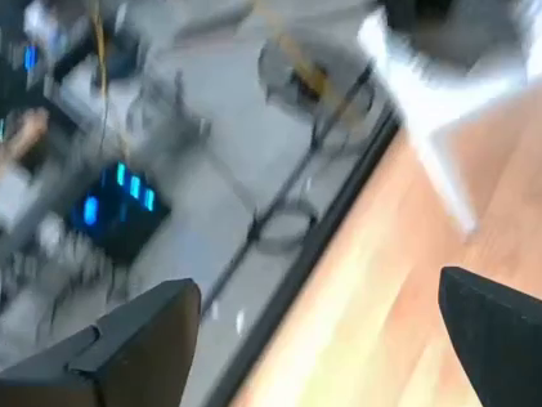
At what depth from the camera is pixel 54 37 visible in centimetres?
233.7

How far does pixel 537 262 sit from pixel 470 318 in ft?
1.105

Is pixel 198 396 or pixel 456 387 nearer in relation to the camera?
pixel 456 387

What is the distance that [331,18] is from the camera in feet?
10.102

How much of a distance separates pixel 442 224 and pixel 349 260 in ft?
0.357

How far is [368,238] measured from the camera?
1.587 ft

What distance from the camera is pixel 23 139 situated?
7.295 ft

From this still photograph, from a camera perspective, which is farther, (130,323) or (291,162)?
(291,162)

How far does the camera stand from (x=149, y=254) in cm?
239.5

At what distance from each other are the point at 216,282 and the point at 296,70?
3.293ft

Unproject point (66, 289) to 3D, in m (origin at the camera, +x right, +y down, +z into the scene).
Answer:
(-1.313, 0.550, 2.677)

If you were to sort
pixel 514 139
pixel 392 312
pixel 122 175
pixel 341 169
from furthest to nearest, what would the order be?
pixel 122 175, pixel 341 169, pixel 514 139, pixel 392 312

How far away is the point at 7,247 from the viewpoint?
91.57 inches

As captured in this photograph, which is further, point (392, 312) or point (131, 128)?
point (131, 128)

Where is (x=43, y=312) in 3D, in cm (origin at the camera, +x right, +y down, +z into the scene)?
(-142.2, 68.0, 259.9)

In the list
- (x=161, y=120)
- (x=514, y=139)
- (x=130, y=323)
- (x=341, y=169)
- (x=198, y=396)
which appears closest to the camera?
(x=130, y=323)

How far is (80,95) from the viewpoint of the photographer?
118.59 inches

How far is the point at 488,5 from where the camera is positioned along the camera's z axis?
29.4 centimetres

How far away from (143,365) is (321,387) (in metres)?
0.365

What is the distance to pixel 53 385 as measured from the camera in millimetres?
51

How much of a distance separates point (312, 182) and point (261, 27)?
7.637ft

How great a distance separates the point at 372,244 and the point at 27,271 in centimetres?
275.5

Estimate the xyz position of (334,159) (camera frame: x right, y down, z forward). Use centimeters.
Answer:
(30.5, -21.4, 201.8)
